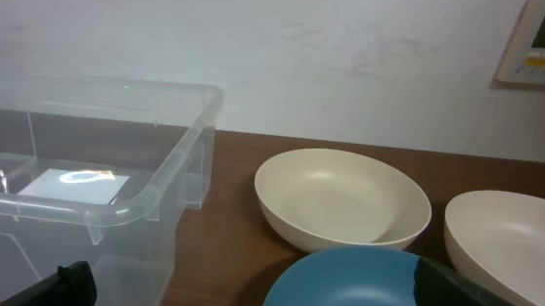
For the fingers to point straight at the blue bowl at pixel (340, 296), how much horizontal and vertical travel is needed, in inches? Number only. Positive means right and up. (+3.2, -6.1)
